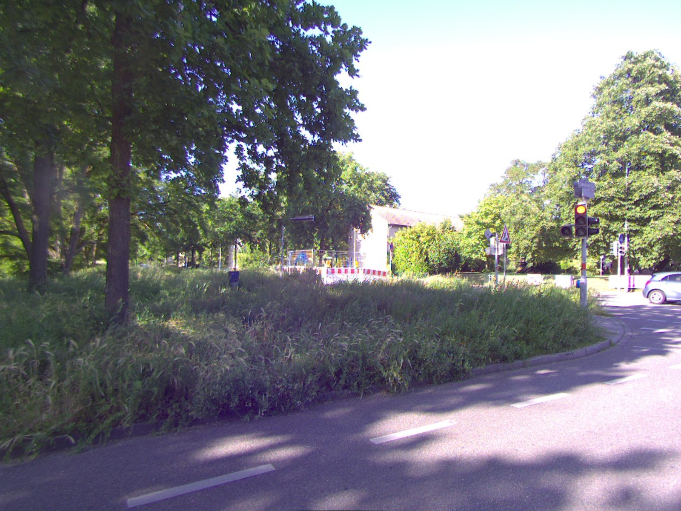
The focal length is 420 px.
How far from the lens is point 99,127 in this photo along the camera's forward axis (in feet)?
16.4

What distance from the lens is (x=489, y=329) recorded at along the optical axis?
21.0 ft

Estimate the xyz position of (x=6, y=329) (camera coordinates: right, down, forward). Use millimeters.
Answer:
(-3803, 807, 4754)

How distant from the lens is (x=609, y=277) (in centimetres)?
2971

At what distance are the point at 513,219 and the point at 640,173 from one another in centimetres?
885

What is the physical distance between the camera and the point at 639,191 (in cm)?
2754

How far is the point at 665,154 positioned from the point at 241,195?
1370 inches

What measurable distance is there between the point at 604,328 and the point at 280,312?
8.41 m

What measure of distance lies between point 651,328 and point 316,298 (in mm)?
8498

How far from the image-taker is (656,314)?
43.2ft

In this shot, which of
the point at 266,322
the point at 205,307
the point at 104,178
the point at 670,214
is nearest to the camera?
the point at 104,178

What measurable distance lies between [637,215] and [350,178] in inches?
809

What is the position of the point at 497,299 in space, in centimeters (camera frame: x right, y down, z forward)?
(295, 80, 789)

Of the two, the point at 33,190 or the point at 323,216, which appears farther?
the point at 323,216

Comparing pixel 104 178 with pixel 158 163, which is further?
pixel 158 163

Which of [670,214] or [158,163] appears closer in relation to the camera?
[158,163]

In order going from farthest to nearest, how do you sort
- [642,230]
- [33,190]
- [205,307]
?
[642,230], [33,190], [205,307]

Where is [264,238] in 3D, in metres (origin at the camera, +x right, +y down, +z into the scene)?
(-7.00, -1.49, 38.38)

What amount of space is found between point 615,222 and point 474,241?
13.6 metres

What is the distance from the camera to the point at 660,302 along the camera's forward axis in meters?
17.7

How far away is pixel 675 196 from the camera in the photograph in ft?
88.4

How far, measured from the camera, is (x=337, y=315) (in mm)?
7236

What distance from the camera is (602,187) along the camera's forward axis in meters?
28.6
